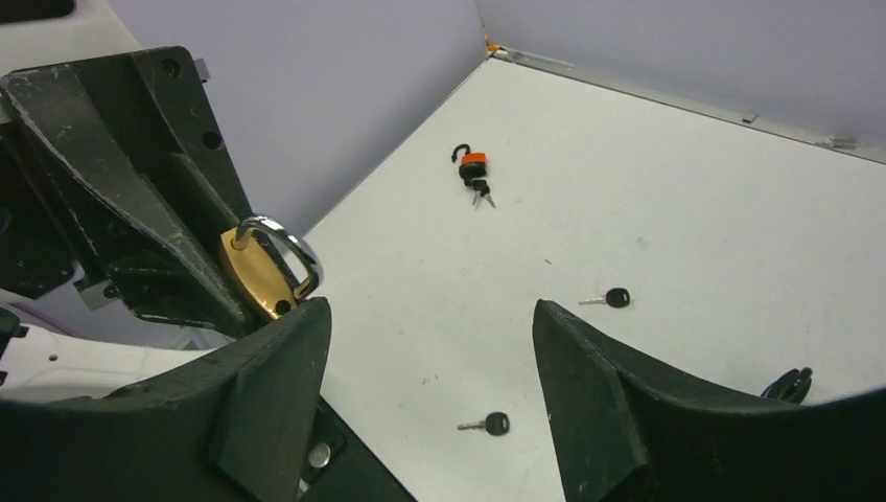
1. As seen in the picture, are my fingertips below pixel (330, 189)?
Yes.
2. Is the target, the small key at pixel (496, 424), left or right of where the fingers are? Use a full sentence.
To reach the small key at pixel (496, 424), the hand has to go right.
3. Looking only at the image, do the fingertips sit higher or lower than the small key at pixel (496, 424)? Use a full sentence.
The fingertips are higher in the image.
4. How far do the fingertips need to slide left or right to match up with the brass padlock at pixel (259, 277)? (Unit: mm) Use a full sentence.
The lateral move that lines the hand up with the brass padlock at pixel (259, 277) is 58 millimetres left.
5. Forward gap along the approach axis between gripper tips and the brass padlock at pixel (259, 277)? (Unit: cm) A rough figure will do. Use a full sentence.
The forward offset of the brass padlock at pixel (259, 277) from the gripper's fingertips along the gripper's axis is 1 centimetre.
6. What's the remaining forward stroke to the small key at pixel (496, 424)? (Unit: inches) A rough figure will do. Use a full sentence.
The axial distance from the jaws to the small key at pixel (496, 424) is 4 inches.
